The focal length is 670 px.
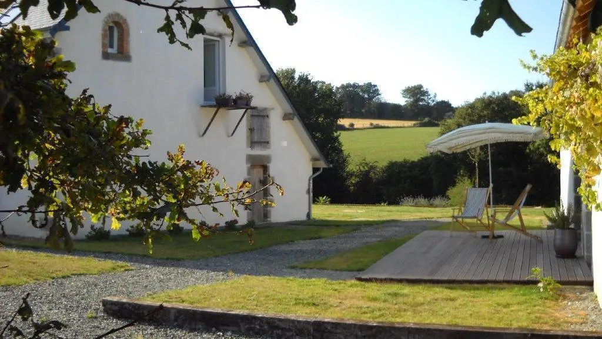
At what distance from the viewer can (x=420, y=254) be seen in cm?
937

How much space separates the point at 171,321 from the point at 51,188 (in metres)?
3.38

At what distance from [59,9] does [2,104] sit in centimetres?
51

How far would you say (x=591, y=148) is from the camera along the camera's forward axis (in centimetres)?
374

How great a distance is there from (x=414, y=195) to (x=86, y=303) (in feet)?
84.4

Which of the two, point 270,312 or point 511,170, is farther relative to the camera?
point 511,170

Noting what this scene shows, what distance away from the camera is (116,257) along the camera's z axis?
10.1 metres

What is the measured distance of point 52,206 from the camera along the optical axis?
7.46 ft

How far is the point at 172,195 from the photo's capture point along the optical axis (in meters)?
2.57

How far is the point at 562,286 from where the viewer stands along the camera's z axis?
6.74 metres

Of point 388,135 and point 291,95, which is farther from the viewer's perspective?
point 388,135

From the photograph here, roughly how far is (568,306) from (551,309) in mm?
214

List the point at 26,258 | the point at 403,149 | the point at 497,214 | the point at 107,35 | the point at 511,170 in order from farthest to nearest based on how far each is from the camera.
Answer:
the point at 403,149 → the point at 511,170 → the point at 497,214 → the point at 107,35 → the point at 26,258

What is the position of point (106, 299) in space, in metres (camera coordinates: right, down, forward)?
(-1.71, 1.15, 5.86)

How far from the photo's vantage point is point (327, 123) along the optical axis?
34.4 m

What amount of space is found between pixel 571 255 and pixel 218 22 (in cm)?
990

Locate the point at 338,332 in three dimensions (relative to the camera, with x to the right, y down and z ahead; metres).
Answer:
(0.27, 1.16, 4.73)

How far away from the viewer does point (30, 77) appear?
163 cm

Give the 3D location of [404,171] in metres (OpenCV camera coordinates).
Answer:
(4.94, 0.10, 31.69)

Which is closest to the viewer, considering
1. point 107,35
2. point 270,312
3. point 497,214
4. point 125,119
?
point 125,119

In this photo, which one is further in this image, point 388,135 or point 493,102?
point 388,135

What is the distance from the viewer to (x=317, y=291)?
22.2 ft

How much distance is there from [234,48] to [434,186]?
17858 millimetres
